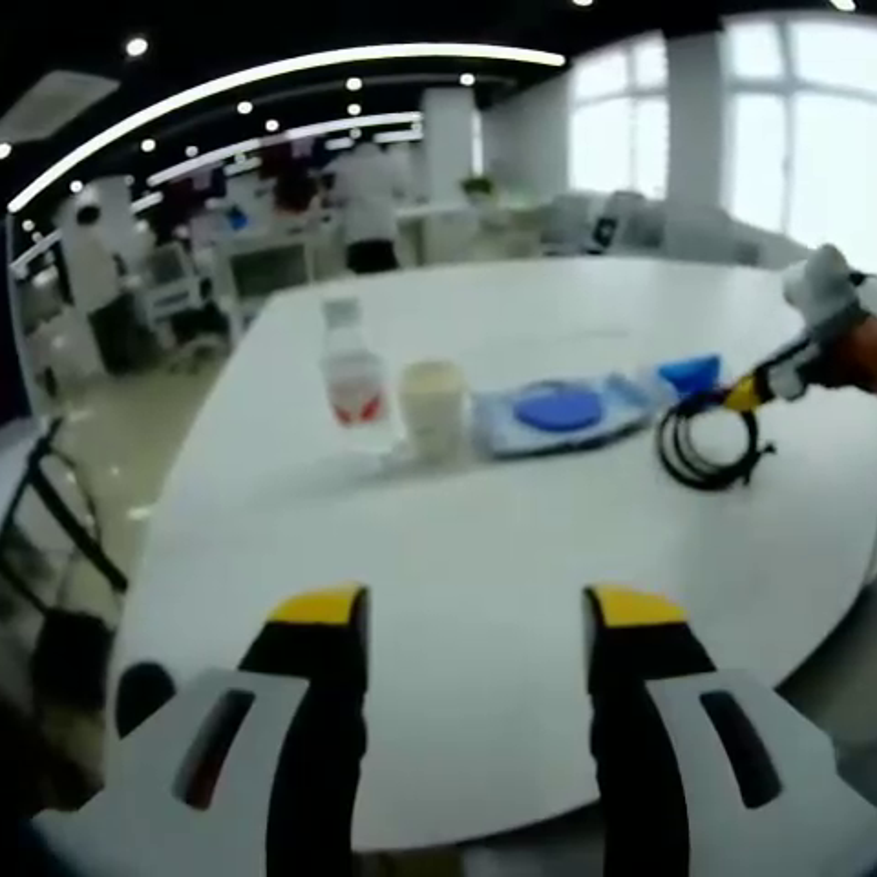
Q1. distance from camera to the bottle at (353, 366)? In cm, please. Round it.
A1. approx. 31 centimetres

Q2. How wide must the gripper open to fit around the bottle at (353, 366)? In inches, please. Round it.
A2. approx. 2 inches

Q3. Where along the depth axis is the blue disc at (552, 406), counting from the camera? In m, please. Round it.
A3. approx. 0.44 metres

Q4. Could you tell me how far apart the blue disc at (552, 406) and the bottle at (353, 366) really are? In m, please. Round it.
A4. approx. 0.23 metres

